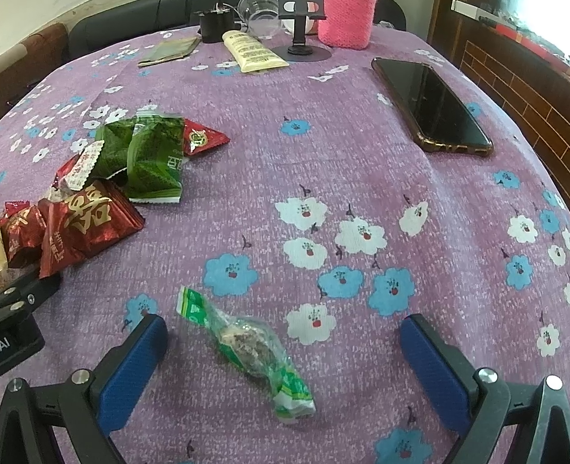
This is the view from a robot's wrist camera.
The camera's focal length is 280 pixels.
Report the depth value at the dark phone @ (x=431, y=107).
=> Relative to the camera, the dark phone @ (x=431, y=107) sits at a depth of 20.0 cm.
Measured from the camera, is the phone stand @ (x=301, y=7) farther than the purple flowered tabletop @ (x=375, y=147)? Yes or no?
=> Yes
I'd like the distance from the camera to point (x=339, y=278).
=> The z-distance from the camera to point (x=339, y=278) is 12.3 cm.
The cream tube @ (x=253, y=50) and point (x=416, y=120): which of them is farther from the lens?
=> Of the pair the cream tube @ (x=253, y=50) and point (x=416, y=120), the one farther out is the cream tube @ (x=253, y=50).
At what distance from the camera does point (x=181, y=111) appear?
=> Point (x=181, y=111) has a depth from the camera of 21.4 cm.
Could you estimate how far point (x=232, y=216) is from the camera?
=> The camera is separated from point (x=232, y=216) by 14.6 cm.
Estimate the distance between the camera and point (x=328, y=417).
=> From where the picture was taken, point (x=328, y=417) is about 8.7 cm away.
i need the depth for point (x=337, y=58)
=> The camera's distance to point (x=337, y=58) comes out to 28.7 cm.
